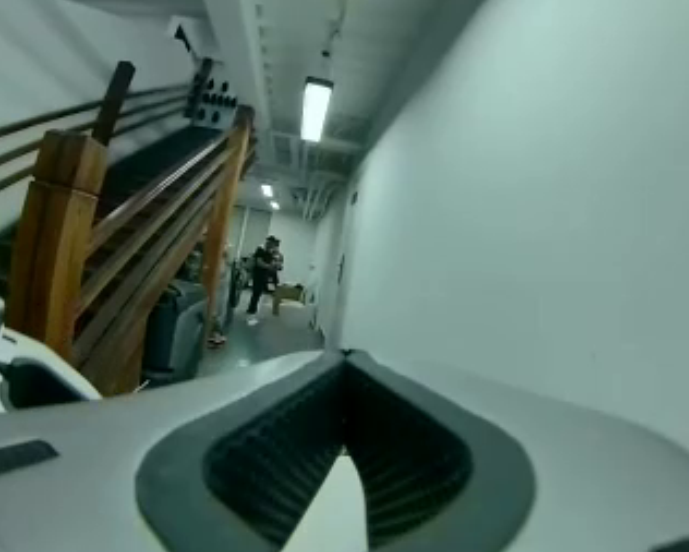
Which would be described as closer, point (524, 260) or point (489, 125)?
point (524, 260)

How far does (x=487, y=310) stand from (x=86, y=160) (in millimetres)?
1240

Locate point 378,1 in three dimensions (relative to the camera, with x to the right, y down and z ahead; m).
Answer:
(0.197, -1.538, 1.446)

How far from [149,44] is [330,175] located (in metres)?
2.80

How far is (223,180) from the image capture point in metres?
2.69

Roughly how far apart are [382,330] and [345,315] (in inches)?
48.32

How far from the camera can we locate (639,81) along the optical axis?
39.9 cm

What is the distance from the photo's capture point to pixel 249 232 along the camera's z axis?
4.18 m

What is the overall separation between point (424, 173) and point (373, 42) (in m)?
1.12

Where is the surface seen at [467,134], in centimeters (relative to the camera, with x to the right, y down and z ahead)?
(46.4, -51.1, 109.9)

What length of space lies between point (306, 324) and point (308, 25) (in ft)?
11.74

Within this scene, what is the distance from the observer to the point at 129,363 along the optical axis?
70.22 inches

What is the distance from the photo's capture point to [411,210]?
1.69 m

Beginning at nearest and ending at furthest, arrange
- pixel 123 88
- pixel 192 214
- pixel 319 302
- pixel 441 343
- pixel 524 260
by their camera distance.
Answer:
pixel 524 260, pixel 441 343, pixel 192 214, pixel 123 88, pixel 319 302

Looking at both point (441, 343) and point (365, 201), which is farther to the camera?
point (365, 201)

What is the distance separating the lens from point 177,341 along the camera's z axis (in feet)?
7.02

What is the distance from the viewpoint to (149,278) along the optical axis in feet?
6.07

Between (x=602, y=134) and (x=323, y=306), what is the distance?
3.83 m

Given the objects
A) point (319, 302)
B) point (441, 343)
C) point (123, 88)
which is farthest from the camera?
point (319, 302)

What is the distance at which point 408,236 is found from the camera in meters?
1.67

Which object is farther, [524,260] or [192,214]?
[192,214]

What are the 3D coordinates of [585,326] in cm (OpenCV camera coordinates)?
(44.9, 11.4, 55.4)

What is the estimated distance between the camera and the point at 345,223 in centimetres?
377.3
